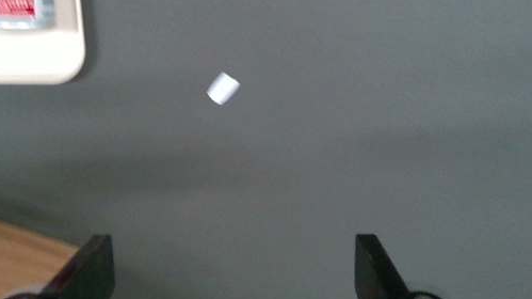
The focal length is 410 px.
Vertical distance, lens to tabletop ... 0.399 metres.
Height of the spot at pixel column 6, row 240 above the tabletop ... 0.025 metres.
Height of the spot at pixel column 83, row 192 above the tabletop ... 0.000 metres.
